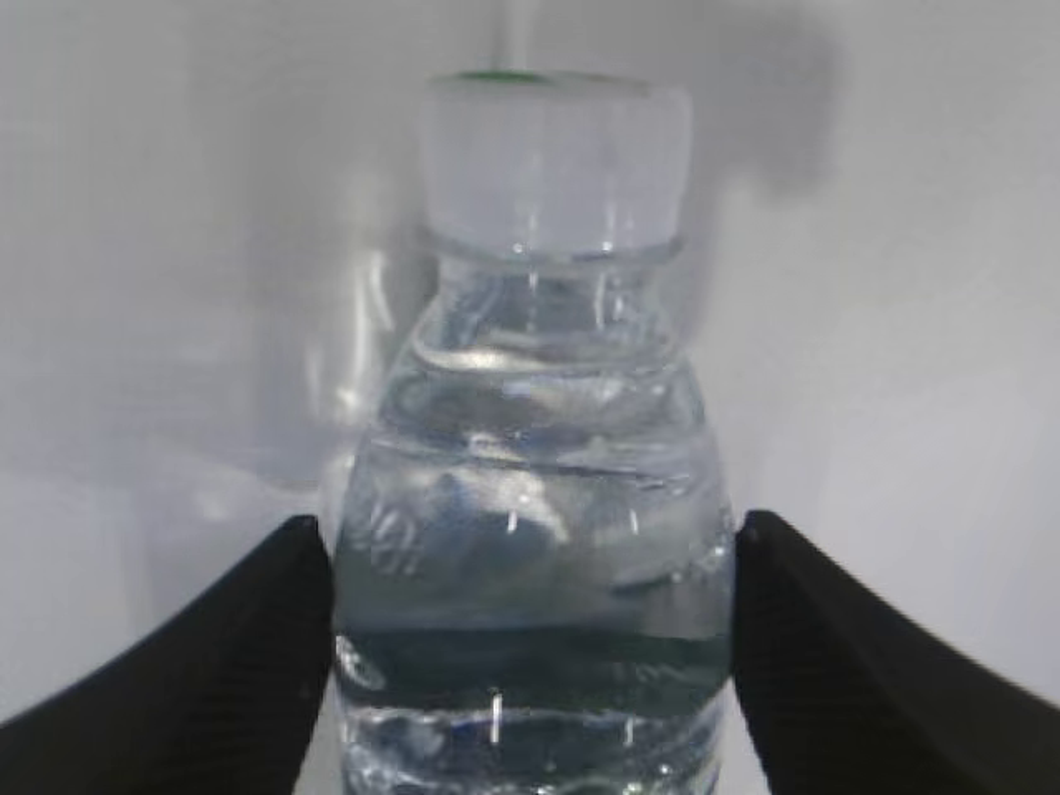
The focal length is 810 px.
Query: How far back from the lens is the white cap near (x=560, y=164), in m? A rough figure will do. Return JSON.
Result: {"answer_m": 0.12}
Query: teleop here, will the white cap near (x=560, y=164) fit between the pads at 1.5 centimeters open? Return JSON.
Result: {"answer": false}
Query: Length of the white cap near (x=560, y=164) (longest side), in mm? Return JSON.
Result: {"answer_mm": 41}
